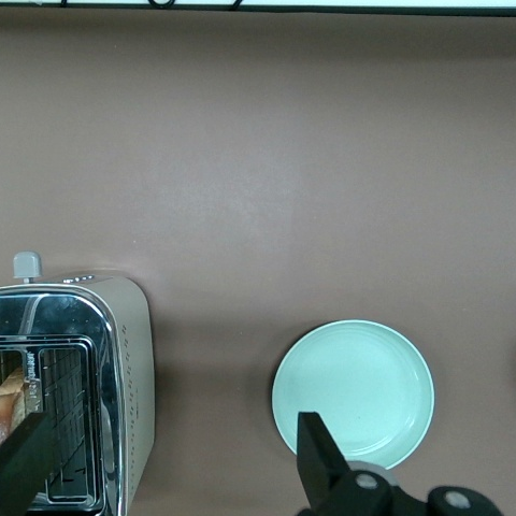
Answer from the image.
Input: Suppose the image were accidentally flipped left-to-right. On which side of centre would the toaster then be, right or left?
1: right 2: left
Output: 1
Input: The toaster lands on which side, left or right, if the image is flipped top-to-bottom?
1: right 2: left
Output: 2
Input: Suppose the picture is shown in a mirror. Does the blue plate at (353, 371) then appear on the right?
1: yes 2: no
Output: 2
